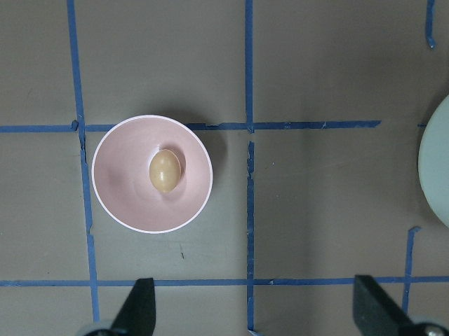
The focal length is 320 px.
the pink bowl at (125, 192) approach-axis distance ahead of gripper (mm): 289
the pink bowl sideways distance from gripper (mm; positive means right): -152
